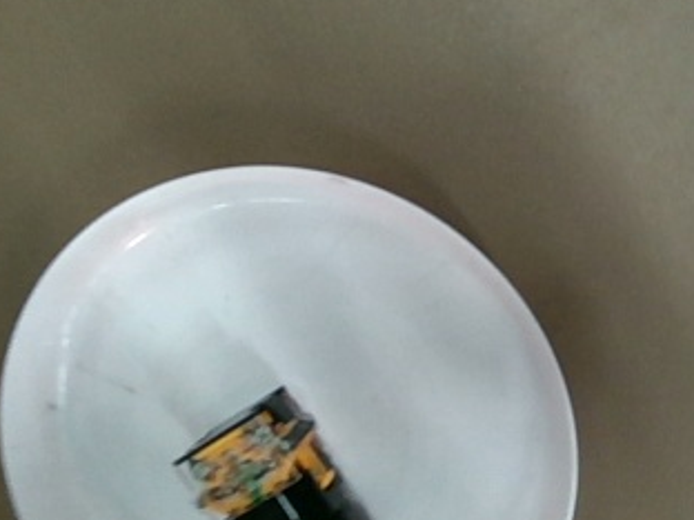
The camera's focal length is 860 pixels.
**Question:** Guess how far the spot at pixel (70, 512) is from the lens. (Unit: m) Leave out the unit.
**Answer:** 0.31

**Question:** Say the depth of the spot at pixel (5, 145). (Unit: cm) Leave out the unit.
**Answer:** 29

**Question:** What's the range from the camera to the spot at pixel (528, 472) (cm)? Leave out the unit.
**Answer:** 27

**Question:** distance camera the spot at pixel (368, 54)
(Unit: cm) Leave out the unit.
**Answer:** 26

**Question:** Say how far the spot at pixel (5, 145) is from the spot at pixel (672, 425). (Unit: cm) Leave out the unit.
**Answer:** 23

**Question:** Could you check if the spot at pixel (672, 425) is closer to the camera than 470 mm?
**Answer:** yes

